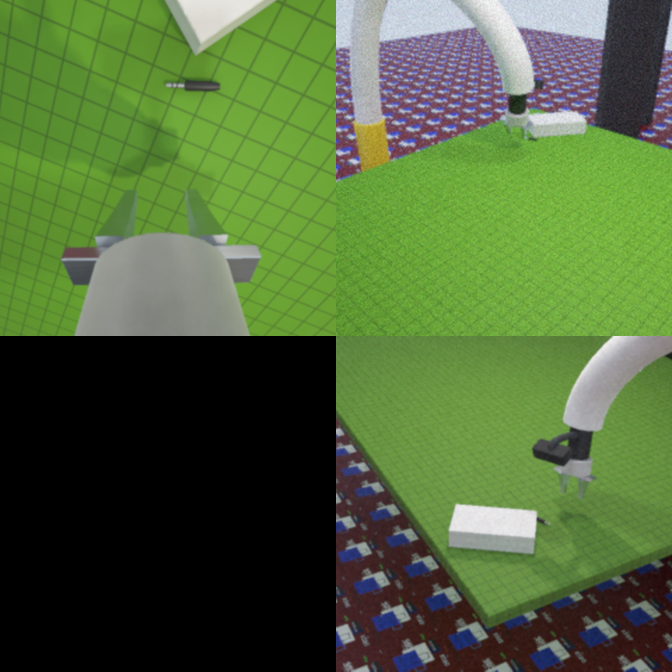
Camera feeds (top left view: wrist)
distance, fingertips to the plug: 3.2 inches.
